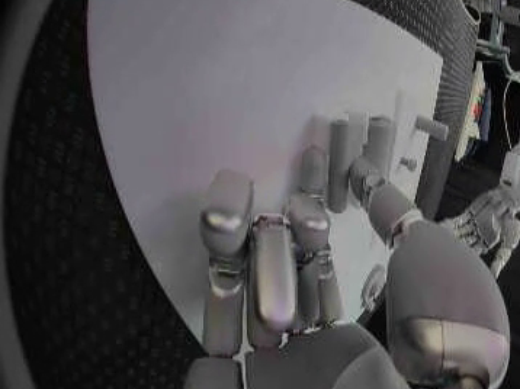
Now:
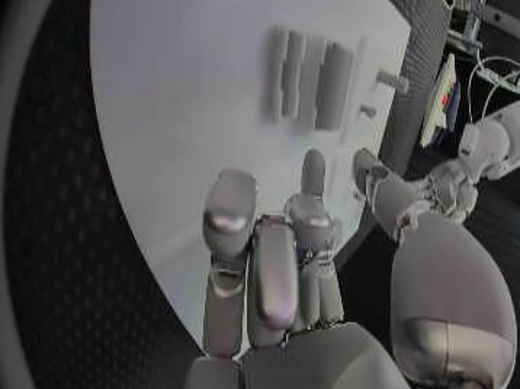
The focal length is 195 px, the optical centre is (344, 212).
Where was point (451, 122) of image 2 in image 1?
[484, 131]
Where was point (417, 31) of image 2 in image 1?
[448, 58]
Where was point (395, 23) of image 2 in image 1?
[428, 62]
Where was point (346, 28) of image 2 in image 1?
[382, 88]
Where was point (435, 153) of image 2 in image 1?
[468, 163]
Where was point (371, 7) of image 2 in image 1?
[404, 56]
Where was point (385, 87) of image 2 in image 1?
[422, 134]
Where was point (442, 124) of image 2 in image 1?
[475, 134]
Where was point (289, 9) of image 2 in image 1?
[322, 92]
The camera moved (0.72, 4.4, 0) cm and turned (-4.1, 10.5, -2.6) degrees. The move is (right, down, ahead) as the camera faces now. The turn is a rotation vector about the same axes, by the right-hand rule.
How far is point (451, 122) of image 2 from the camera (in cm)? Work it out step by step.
Match in image 1: (484, 131)
Lens distortion: too large to triangulate
Estimated depth: about 155.1 cm
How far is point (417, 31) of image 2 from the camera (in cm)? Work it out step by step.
Match in image 1: (448, 58)
Lens distortion: too large to triangulate
Estimated depth: about 30.5 cm
